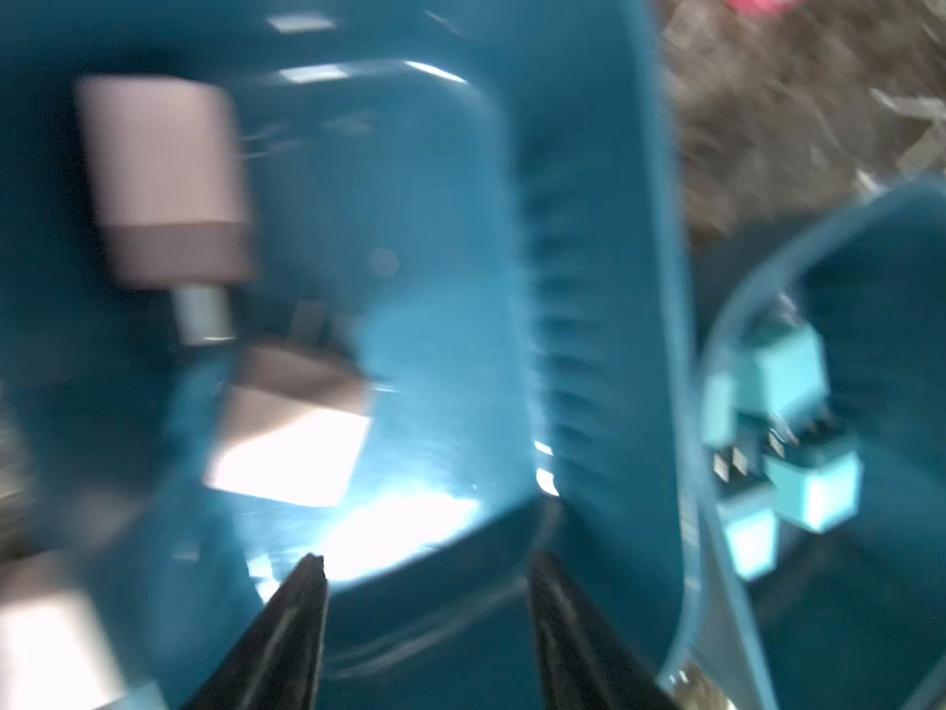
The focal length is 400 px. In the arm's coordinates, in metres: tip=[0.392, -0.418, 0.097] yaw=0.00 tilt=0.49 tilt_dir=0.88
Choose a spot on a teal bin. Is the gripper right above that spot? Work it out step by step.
Teal bin: pixel (457, 136)
Spot straight below the gripper: (368, 462)
Gap right in the picture: about 0.036 m
Gap up in the picture: about 0.121 m
Picture right, in the arm's axes = (cos(yaw), sin(yaw)) = (cos(0.00), sin(0.00)) = (1.000, 0.000)
Picture up, in the arm's axes = (-sin(yaw), cos(yaw)) = (0.000, 1.000)
Move = gap right * picture right + gap up * picture up = 0.036 * (1.000, 0.000) + 0.121 * (0.000, 1.000) = (0.036, 0.121) m
Goal = tip + move = (0.392, -0.418) + (0.036, 0.121) = (0.428, -0.297) m
Distance to move = sqrt(0.036^2 + 0.121^2) = 0.126 m
Lined up (within 0.02 m)? 0.126 >= 0.02, so no
